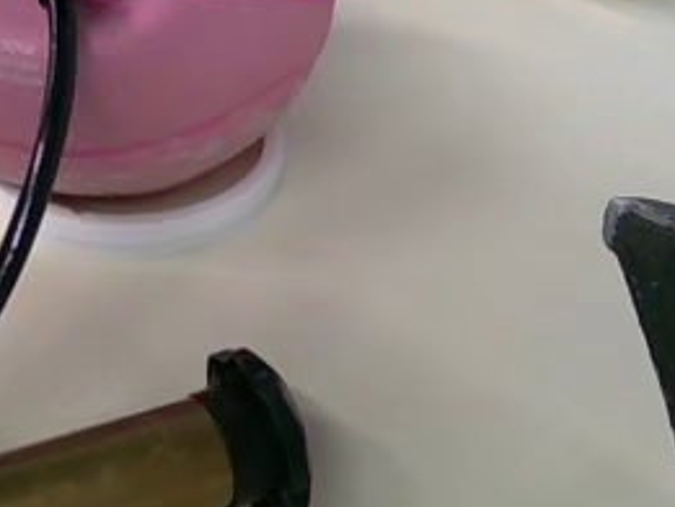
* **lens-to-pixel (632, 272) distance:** 0.11m.
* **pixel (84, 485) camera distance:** 0.24m.
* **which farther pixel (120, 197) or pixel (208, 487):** Pixel (120, 197).
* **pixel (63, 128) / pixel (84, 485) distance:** 0.09m.
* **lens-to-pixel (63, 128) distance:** 0.26m.
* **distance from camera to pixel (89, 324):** 0.31m.
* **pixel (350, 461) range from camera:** 0.29m.
